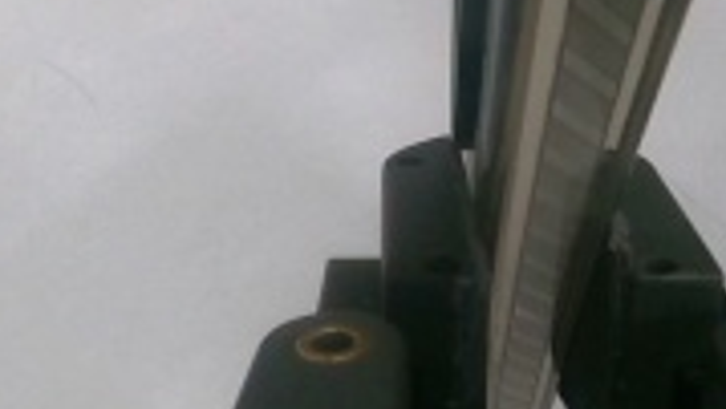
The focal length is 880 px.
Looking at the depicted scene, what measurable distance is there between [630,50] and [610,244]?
23 mm

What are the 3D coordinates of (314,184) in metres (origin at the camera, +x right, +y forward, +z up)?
(-0.013, 0.255, 0.005)

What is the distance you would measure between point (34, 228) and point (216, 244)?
4.4 cm

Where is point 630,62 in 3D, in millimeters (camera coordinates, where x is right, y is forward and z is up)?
(23, 74, 12)

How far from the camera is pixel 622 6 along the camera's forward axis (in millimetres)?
70

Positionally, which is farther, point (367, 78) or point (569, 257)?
point (367, 78)

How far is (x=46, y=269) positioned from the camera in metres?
0.220

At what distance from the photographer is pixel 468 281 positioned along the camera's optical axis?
8.6 cm

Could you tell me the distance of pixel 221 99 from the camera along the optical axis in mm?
263

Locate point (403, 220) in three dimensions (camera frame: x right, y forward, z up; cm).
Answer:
(0.5, 9.9, -0.2)

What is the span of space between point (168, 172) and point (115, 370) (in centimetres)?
6.0

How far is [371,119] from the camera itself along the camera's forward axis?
0.275 metres

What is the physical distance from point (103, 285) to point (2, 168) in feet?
0.135

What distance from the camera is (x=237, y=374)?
0.708 feet

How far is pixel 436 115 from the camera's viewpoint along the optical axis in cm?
28.3

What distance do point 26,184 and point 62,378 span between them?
0.179ft

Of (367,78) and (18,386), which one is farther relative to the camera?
(367,78)

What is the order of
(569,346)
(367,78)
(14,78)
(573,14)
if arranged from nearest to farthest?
(573,14)
(569,346)
(14,78)
(367,78)

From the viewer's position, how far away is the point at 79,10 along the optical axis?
269 mm

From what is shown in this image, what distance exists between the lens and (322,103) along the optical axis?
0.273 metres

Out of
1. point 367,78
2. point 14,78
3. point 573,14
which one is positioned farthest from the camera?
point 367,78
